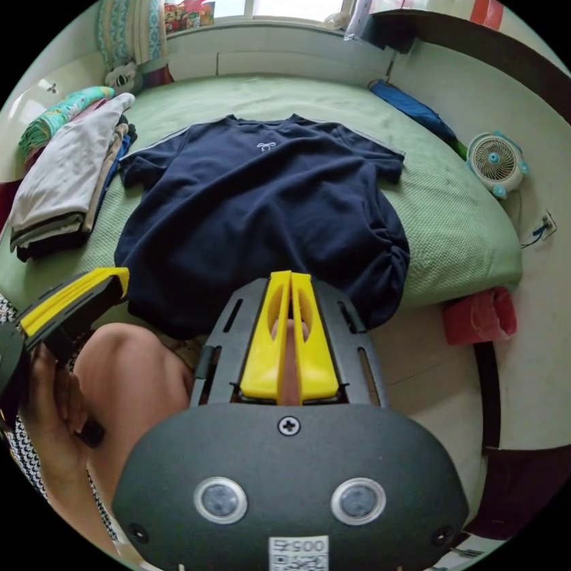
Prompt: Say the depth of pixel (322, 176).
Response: 28 cm

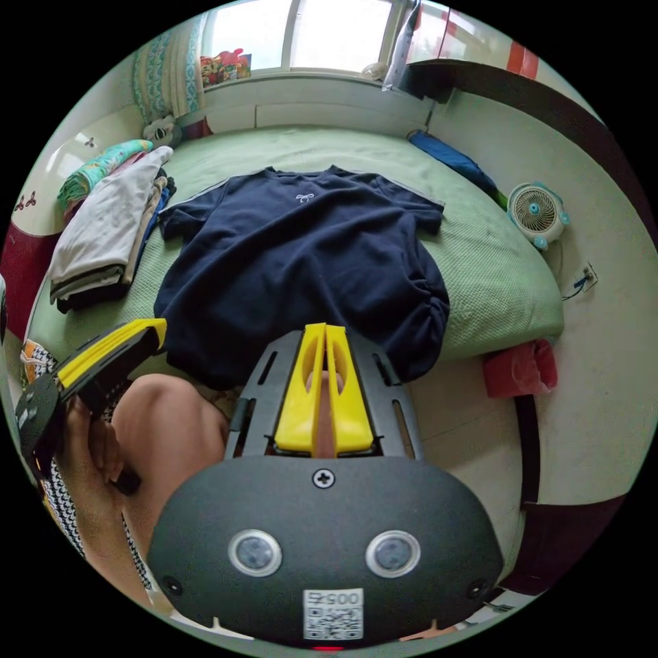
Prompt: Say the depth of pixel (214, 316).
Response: 22 cm

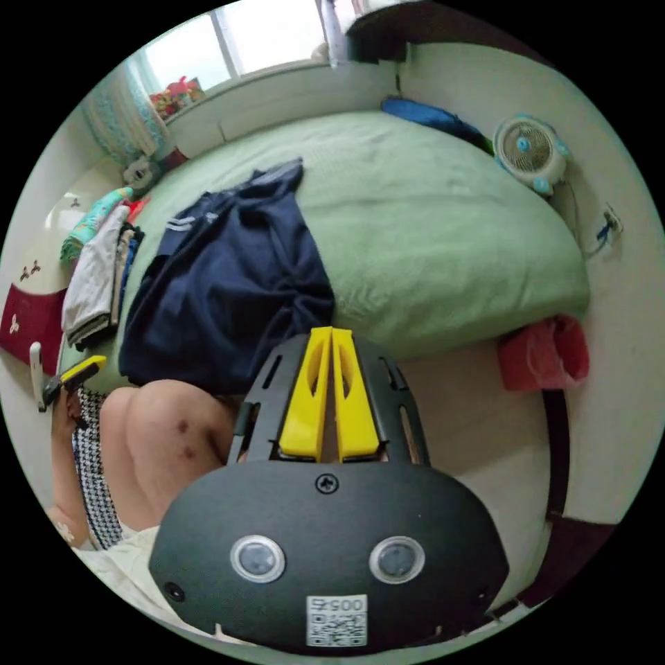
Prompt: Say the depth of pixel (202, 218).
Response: 33 cm

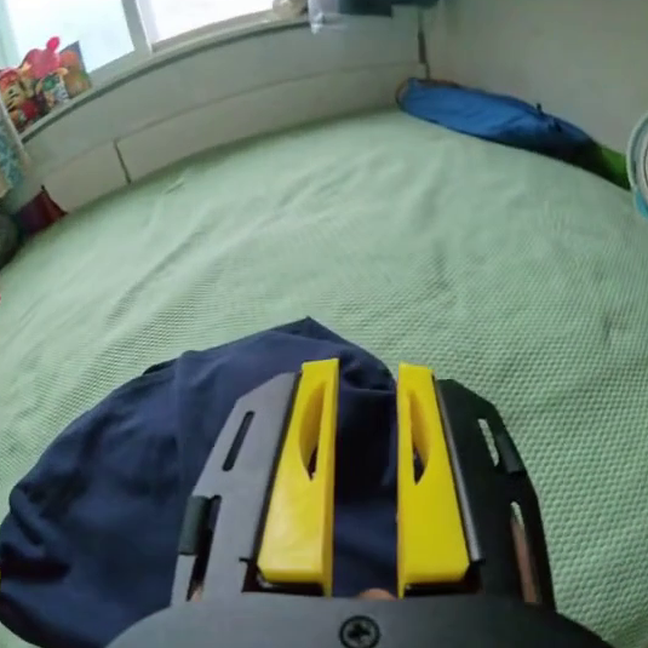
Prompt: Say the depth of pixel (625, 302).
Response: 29 cm

